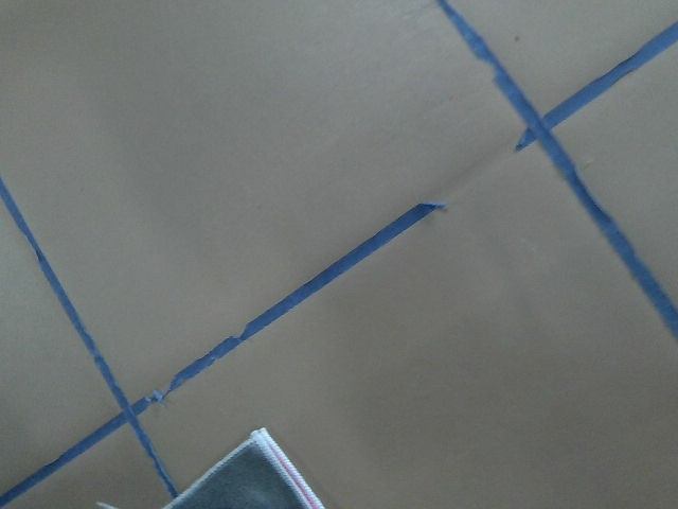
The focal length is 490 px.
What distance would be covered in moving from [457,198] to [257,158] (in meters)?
0.157

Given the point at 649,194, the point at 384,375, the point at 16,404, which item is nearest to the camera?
the point at 649,194

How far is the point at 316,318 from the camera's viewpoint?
377mm

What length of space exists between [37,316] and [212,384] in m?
0.189

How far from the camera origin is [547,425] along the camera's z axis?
333mm

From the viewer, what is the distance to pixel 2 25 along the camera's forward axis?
0.452 meters

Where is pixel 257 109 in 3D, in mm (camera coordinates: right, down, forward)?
(-64, -112, 383)

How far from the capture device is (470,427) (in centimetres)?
34.8

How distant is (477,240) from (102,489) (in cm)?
39.4

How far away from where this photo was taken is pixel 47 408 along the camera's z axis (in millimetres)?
455

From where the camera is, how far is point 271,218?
0.384 metres

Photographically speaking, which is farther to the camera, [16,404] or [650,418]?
[16,404]

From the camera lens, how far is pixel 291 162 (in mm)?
377

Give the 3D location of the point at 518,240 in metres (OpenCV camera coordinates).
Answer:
(0.121, -0.009, 0.333)

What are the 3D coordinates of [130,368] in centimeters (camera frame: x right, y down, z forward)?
(-18.3, 10.1, 42.7)

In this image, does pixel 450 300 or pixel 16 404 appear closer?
pixel 450 300

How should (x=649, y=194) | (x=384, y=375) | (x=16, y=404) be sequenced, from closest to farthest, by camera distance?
1. (x=649, y=194)
2. (x=384, y=375)
3. (x=16, y=404)

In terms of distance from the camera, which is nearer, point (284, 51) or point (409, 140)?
point (409, 140)

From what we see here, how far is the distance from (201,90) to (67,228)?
17.8cm

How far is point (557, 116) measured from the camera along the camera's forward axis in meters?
0.323

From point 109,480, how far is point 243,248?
0.249 meters

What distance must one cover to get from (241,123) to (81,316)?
228 mm

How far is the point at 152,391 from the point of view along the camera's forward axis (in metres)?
0.422
